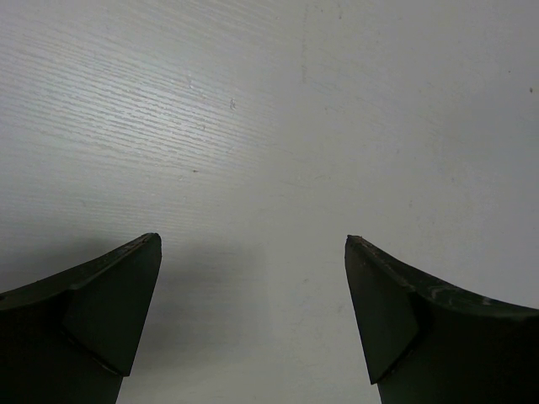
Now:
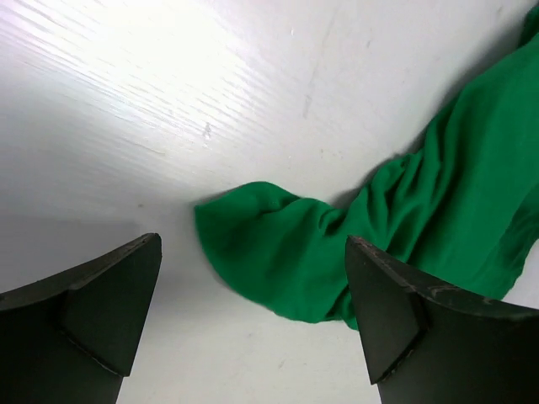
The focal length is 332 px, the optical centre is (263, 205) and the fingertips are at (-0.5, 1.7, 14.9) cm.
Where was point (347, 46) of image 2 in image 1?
[323, 21]
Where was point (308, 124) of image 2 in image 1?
[308, 87]
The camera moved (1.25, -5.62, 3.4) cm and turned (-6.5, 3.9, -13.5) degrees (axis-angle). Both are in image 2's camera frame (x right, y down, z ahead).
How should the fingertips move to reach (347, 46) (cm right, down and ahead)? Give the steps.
Match in image 1: (323, 21)
Lens distortion: small
Corrected for the turn = (323, 21) rotated by (6.5, -3.9, 13.5) degrees = (351, -10)
Shift in y = -10 - 46 = -56 px
Pixels from centre = -10 - 205 = -215 px
Depth = (focal length · move down - pixels from centre · move ahead) / shift = (332 · (-5.62) - (-215) · 3.4) / (-56) = (-1865.84 - (-731)) / (-56) = -1134.84 / (-56) = 20.3 cm
Right of the camera = (x - centre x) · depth / focal length = (347 - 263) · 20.3 / 332 = 5.1 cm
Down from the camera = (y - centre y) · depth / focal length = (46 - 205) · 20.3 / 332 = -9.7 cm
From the fingertips = (right, down, depth) - fingertips = (5.1, -9.7, 20.3) - (-0.5, 1.7, 14.9) = (5.6, -11.4, 5.4) cm
Would the fingertips close on that exact spot? no
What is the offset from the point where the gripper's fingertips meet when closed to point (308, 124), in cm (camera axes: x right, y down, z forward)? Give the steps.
Match in image 1: (308, 87)
Lens distortion: small
Corrected for the turn = (308, 87) rotated by (6.5, -3.9, 13.5) degrees = (319, 56)
Shift in y = 56 - 124 = -68 px
Pixels from centre = 56 - 205 = -149 px
Depth = (focal length · move down - pixels from centre · move ahead) / shift = (332 · (-5.62) - (-149) · 3.4) / (-68) = (-1865.84 - (-506.6)) / (-68) = -1359.24 / (-68) = 20.0 cm
Right of the camera = (x - centre x) · depth / focal length = (308 - 263) · 20.0 / 332 = 2.7 cm
Down from the camera = (y - centre y) · depth / focal length = (124 - 205) · 20.0 / 332 = -4.9 cm
From the fingertips = (right, down, depth) - fingertips = (2.7, -4.9, 20.0) - (-0.5, 1.7, 14.9) = (3.2, -6.6, 5.1) cm
Would the fingertips close on that exact spot? no
